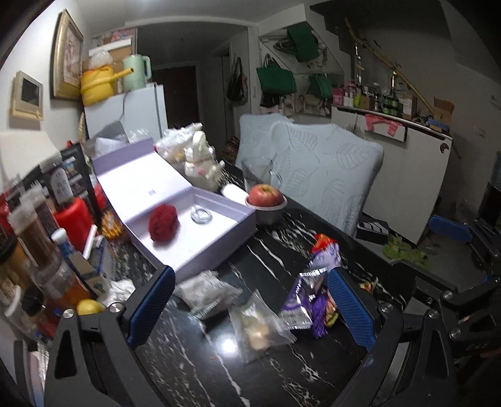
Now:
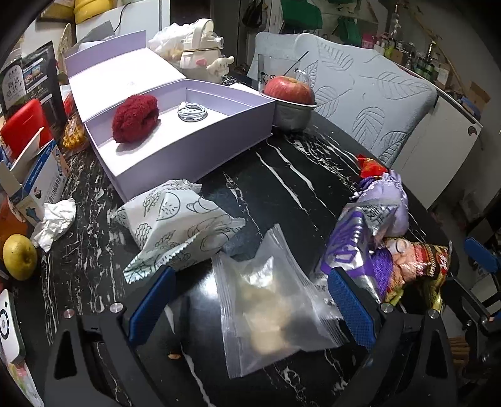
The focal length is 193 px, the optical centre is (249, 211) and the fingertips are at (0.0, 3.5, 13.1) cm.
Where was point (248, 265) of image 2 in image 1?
[244, 307]
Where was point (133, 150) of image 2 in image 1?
[166, 247]
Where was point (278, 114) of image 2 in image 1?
[259, 216]
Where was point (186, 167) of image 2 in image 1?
[208, 262]
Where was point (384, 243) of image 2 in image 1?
[325, 288]
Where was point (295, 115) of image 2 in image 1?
[270, 215]
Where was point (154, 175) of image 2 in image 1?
[191, 269]
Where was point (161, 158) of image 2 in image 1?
[194, 261]
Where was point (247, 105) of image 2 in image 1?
[238, 213]
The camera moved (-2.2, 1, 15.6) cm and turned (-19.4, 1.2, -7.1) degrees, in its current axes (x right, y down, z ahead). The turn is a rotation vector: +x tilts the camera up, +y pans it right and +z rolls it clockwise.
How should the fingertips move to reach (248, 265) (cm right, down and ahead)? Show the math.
Same point in image 1: (244, 307)
Lens distortion: too large to triangulate
Depth: about 14.8 cm
Right of the camera = (x - centre x) * depth / focal length = (248 - 249) * 14.8 / 193 = -0.1 cm
Down from the camera = (y - centre y) * depth / focal length = (265 - 211) * 14.8 / 193 = 4.1 cm
Offset = (right, down, depth) - fingertips = (-0.1, 4.1, 14.8) - (0.0, 3.5, 13.1) = (-0.1, 0.6, 1.7) cm
Between the fingers? maybe
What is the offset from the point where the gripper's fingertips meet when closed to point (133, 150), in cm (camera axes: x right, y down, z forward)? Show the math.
Same point in image 1: (166, 247)
Lens distortion: too large to triangulate
Depth: about 23.3 cm
Right of the camera: about -16.9 cm
Down from the camera: about -8.9 cm
Offset = (right, down, depth) - fingertips = (-16.9, -8.9, 23.3) - (0.0, 3.5, 13.1) = (-16.9, -12.4, 10.2) cm
Between the fingers? no
